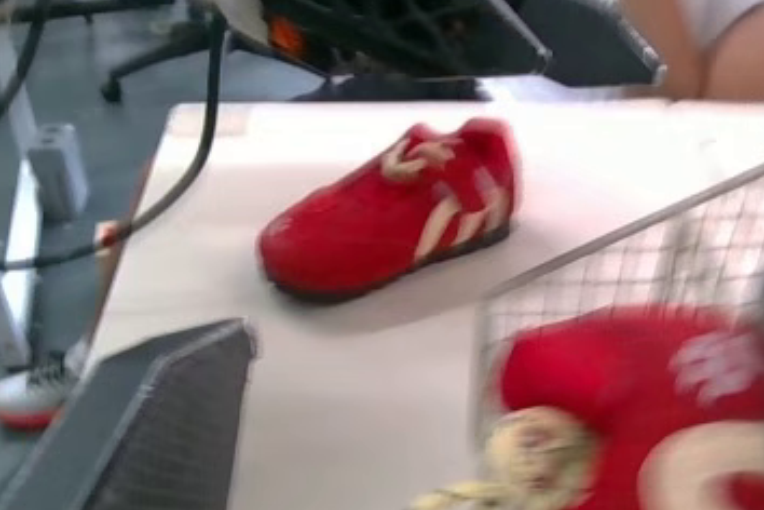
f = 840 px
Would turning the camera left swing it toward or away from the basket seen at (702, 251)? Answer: Away from.
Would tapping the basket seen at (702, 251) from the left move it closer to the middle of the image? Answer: No.
